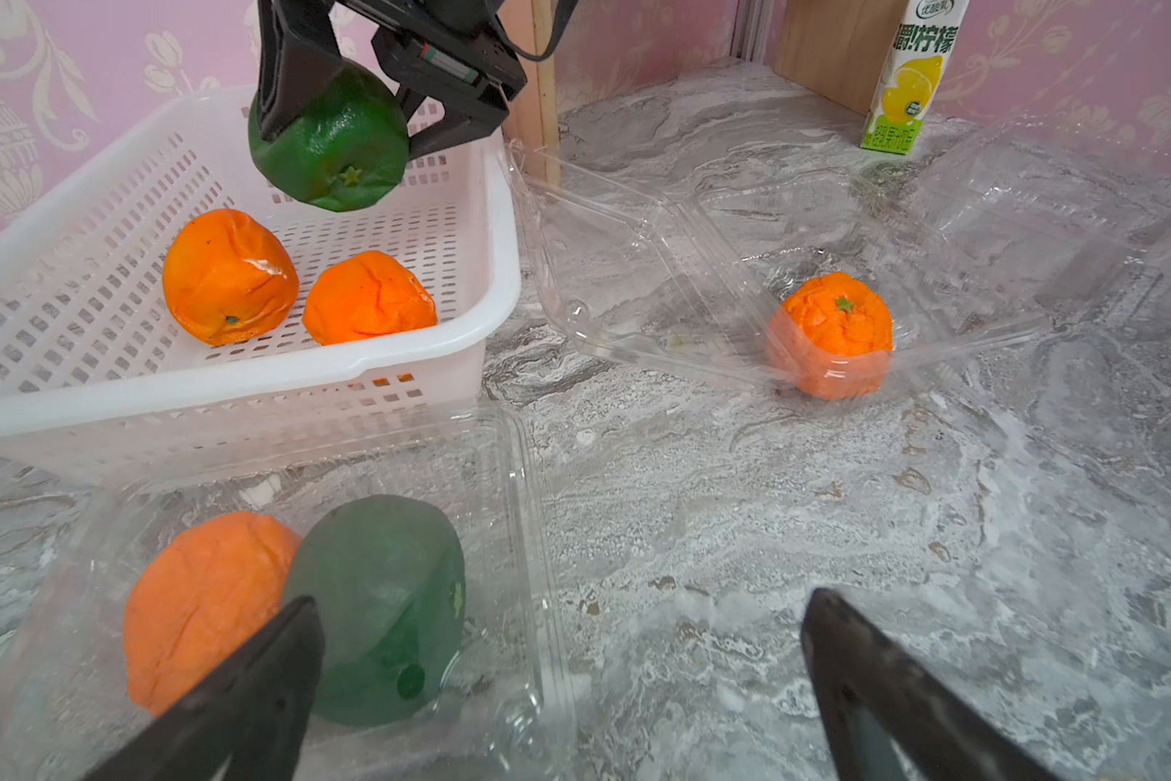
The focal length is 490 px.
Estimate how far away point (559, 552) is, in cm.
23.2
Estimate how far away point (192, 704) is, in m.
0.068
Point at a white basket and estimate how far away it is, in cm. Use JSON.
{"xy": [43, 340], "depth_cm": 25.1}
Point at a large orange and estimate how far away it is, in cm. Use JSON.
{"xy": [227, 267], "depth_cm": 29.8}
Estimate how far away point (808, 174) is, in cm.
46.9
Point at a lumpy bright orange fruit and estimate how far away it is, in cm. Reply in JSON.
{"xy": [208, 591], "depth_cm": 16.9}
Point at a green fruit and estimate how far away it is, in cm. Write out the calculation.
Pixel: (334, 161)
Endpoints: (260, 172), (403, 117)
Apparent size = sqrt((403 - 260)^2 + (172 - 117)^2) = 153 px
Actual size: about 7.7 cm
Distance = focal length * actual size / apparent size = 490 * 7.7 / 153 = 24.7 cm
